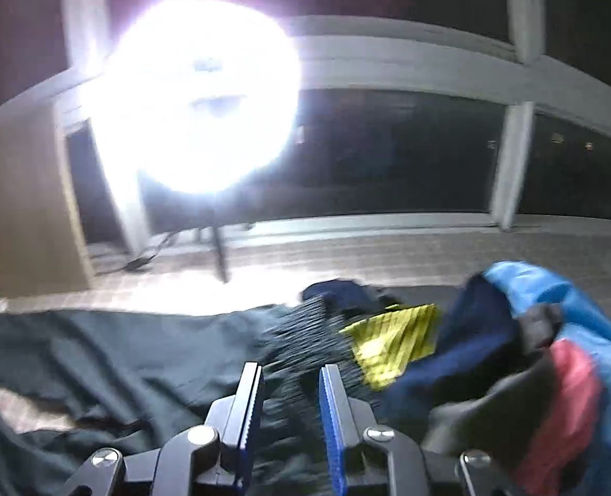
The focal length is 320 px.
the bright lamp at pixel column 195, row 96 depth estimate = 46.2cm.
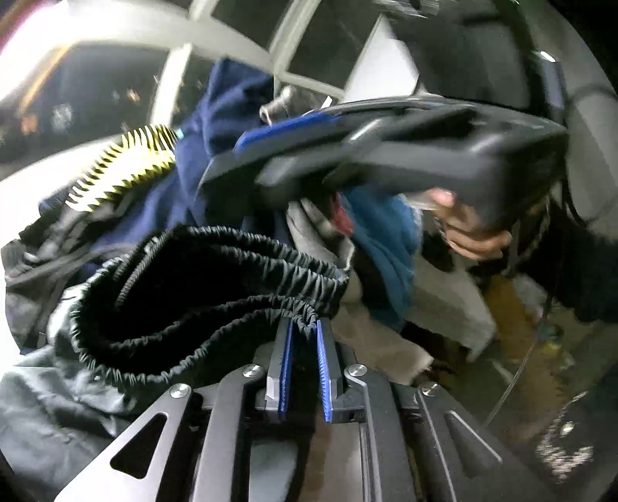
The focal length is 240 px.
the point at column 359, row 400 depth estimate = 7.0cm.
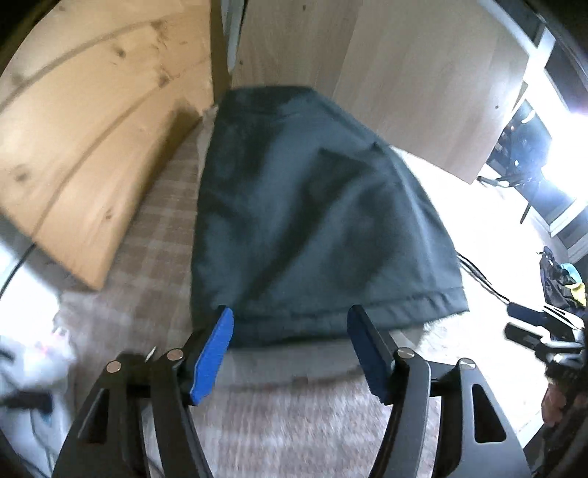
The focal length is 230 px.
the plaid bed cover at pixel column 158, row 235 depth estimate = 18.7cm.
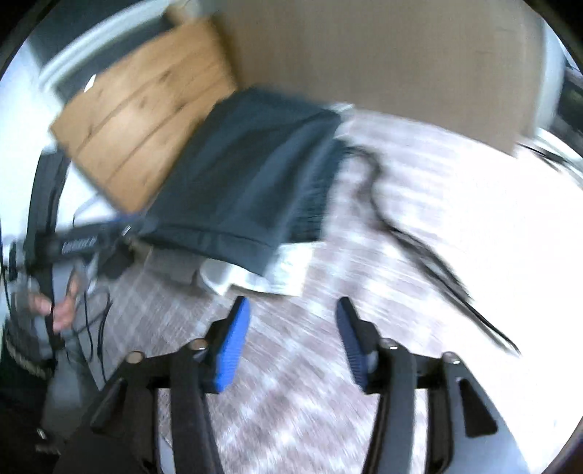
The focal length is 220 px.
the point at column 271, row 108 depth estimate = 29.8cm.
